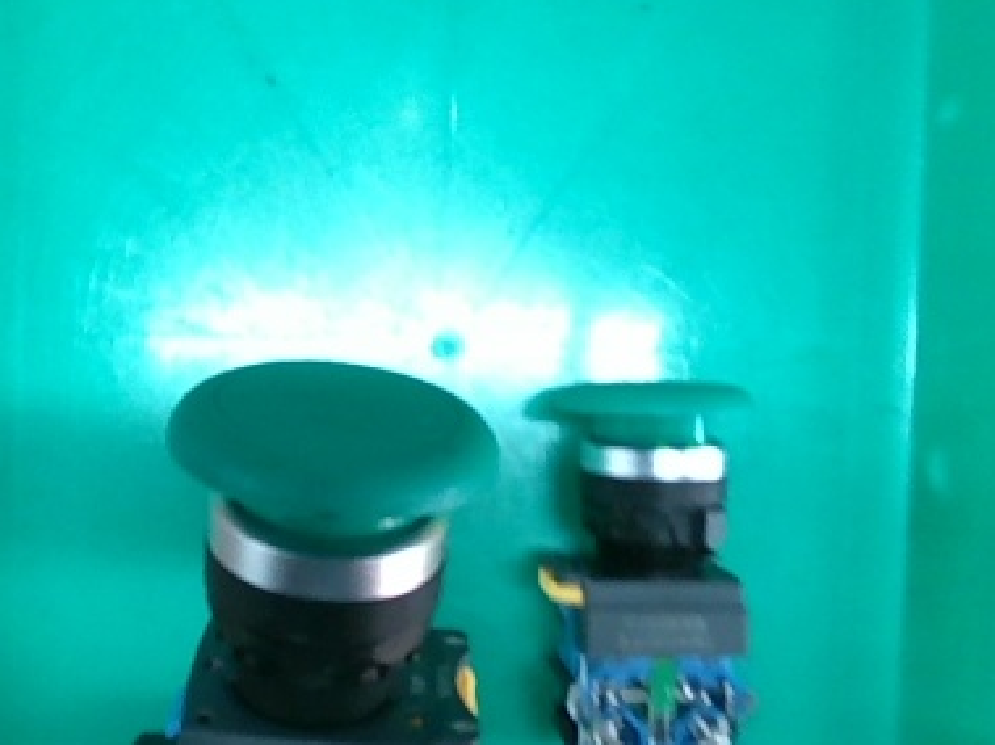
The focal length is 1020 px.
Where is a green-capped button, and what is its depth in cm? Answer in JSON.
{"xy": [337, 452], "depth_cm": 12.3}
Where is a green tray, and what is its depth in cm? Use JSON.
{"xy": [502, 98], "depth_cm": 22.4}
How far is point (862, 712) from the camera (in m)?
0.23
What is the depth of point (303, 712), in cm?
12.9
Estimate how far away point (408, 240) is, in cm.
22.4
